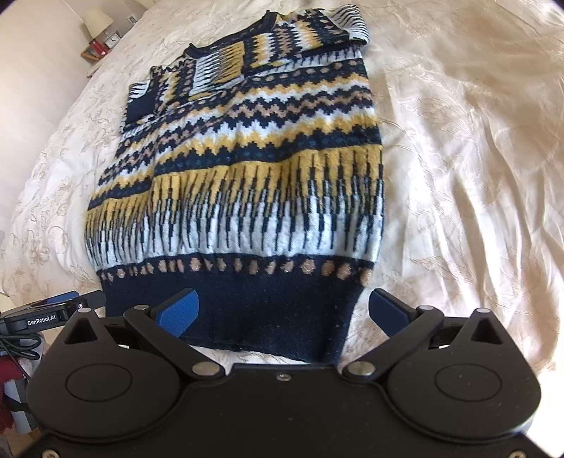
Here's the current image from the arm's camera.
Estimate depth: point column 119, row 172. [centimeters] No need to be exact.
29 cm
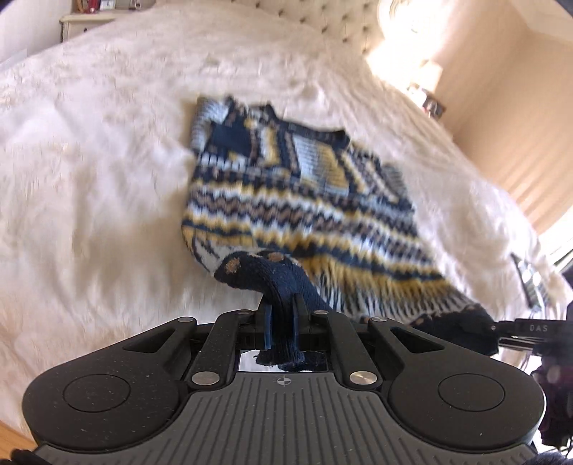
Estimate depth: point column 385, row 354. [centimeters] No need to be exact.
7 cm
